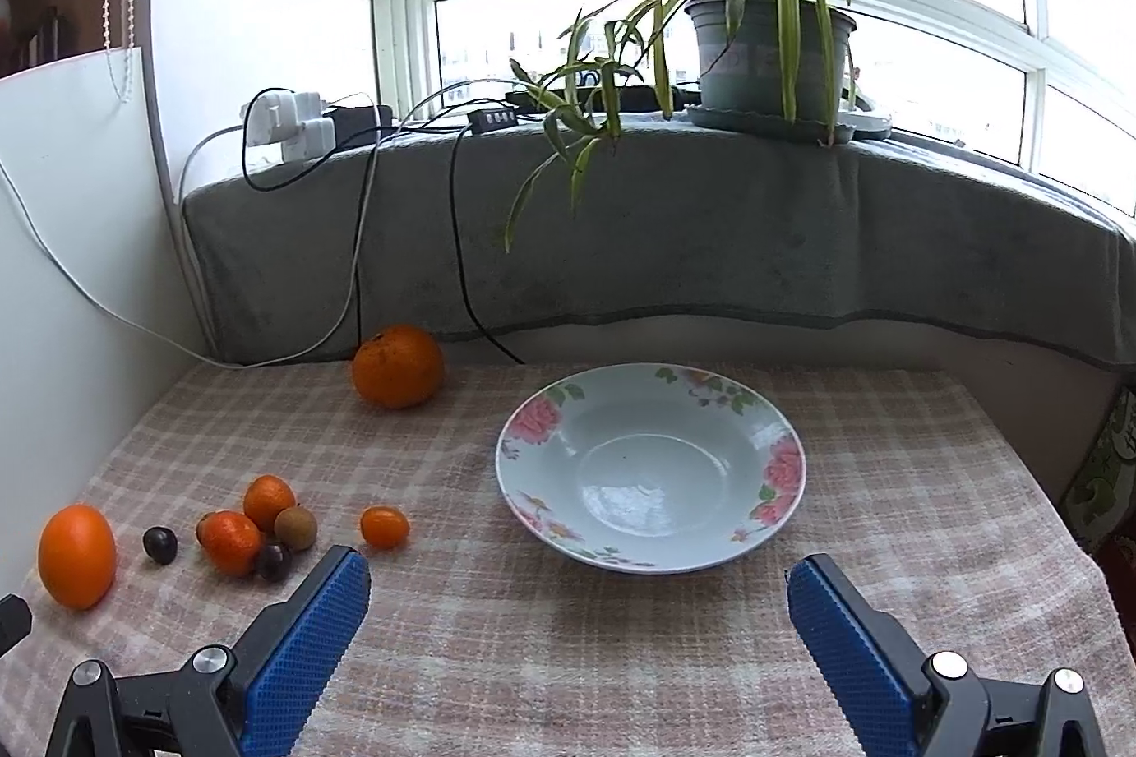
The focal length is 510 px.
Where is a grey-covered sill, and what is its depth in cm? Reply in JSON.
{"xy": [696, 246], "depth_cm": 38.4}
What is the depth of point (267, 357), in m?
0.489
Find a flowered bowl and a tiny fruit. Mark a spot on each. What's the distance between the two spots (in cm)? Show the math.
Flowered bowl: at (787, 468), depth ≈ 27.3 cm
Tiny fruit: at (384, 527), depth ≈ 26.9 cm
Difference in the image plane ≈ 23.3 cm
Depth difference = 27.3 - 26.9 = 0.4 cm
Straight-line distance = √(difference in the image plane² + depth difference²) = √(23.3² + 0.4²) = 23.3 cm
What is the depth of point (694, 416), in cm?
33.8
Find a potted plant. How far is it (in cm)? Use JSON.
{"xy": [770, 57], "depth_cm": 29.6}
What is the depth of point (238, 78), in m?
0.433
